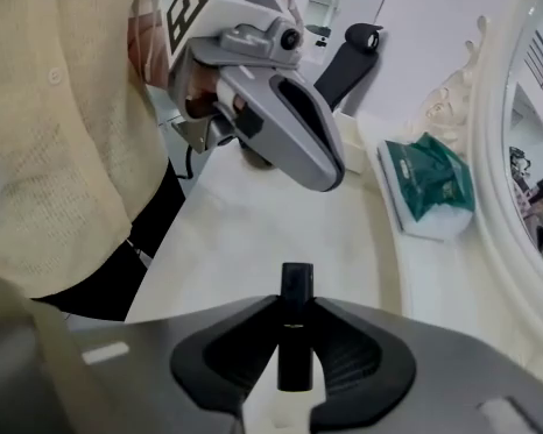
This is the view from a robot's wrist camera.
> How far does the spot at pixel column 375, row 89 sit from the slim black makeup tube seen at column 295, row 326? Roughly is fine.
0.93 m
> I want the one farther from the camera, the spot at pixel column 350, row 86 or the spot at pixel column 319, row 56.
the spot at pixel column 319, row 56
